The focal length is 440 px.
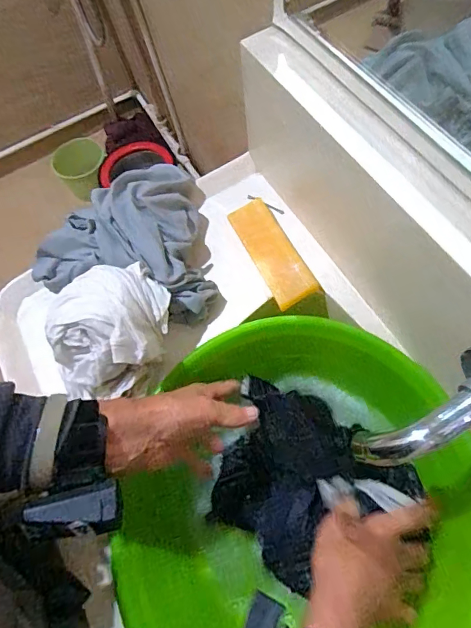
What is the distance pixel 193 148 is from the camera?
187.2 centimetres

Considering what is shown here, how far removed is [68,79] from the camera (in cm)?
150.3

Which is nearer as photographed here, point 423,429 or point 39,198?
point 423,429

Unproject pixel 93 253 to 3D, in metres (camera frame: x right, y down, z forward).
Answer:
(-0.166, -0.076, 0.532)

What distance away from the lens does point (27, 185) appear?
164.7 cm

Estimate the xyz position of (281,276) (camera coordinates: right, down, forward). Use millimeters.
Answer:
(59, -50, 536)

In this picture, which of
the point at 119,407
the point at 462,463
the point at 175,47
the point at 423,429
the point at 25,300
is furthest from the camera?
the point at 175,47

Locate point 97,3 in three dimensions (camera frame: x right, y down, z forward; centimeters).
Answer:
(-38.8, -88.0, 116.8)

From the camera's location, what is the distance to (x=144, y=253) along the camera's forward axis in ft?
1.716

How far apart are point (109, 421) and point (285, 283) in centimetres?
25.0

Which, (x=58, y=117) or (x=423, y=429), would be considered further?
(x=58, y=117)

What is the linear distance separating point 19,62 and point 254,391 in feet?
4.698

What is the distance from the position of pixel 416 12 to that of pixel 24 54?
1470mm

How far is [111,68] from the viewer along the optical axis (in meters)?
1.486

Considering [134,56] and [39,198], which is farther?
[39,198]

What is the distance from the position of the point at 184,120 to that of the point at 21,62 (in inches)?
23.81

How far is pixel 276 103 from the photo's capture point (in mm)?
535

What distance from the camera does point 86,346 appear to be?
47.9cm

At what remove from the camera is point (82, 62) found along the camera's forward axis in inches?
56.64

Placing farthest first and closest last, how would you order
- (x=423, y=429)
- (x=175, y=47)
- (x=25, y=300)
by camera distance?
(x=175, y=47) → (x=25, y=300) → (x=423, y=429)

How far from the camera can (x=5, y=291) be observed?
57.8 centimetres

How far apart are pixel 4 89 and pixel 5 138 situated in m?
0.188

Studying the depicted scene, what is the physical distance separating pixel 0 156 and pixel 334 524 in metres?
1.718
